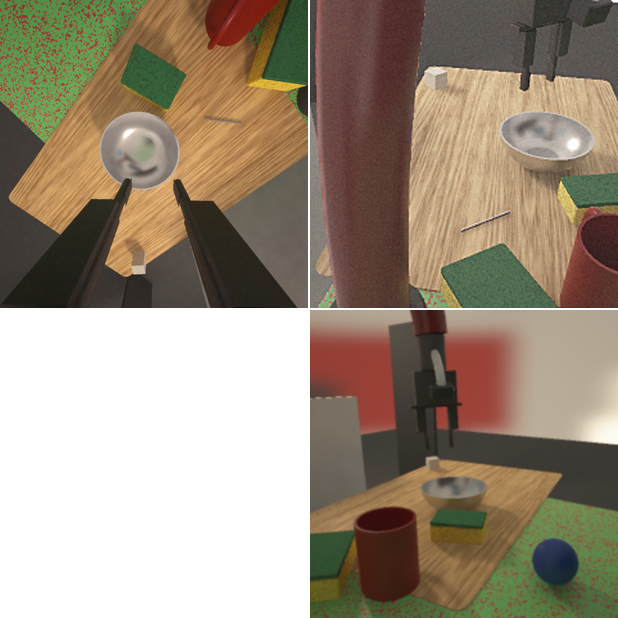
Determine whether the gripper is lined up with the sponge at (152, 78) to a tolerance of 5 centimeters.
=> No
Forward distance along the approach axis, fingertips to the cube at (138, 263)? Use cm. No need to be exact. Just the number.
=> 10
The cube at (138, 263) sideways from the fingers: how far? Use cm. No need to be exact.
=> left 4
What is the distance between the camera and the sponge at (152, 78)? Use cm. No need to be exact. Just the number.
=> 16
